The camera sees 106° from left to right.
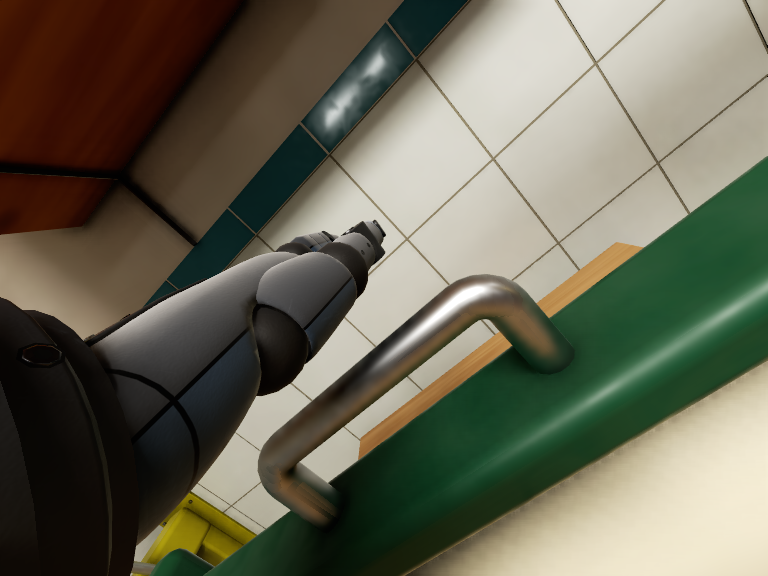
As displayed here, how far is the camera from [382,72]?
0.35 meters

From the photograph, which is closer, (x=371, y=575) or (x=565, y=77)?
(x=371, y=575)

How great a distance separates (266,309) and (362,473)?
11.0cm

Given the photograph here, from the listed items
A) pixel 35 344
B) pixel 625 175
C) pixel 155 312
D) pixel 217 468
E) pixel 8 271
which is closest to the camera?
pixel 35 344

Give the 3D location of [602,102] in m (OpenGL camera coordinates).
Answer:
(0.270, 0.229, -0.359)

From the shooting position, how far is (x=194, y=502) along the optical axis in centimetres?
56.9

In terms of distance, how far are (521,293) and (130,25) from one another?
40.3cm

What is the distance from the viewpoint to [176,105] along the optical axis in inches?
14.46

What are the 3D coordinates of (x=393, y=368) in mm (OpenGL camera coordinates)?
(3, -28, -102)

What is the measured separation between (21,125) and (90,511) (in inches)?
15.99

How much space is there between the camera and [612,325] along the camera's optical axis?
0.10 m

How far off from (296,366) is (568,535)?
118 mm

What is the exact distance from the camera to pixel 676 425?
0.10 meters

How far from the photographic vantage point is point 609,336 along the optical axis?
0.10m

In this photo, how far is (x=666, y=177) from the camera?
1.265ft

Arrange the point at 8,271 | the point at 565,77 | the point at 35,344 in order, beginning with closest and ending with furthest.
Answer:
the point at 35,344
the point at 565,77
the point at 8,271

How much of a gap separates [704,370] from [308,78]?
433 mm

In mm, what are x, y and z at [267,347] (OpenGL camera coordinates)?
(-27, -14, -67)

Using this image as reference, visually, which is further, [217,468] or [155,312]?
[217,468]

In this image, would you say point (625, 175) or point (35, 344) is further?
point (625, 175)

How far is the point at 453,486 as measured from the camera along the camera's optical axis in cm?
10.1

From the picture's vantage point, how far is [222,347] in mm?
56

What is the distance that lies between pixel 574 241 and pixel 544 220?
0.06 metres
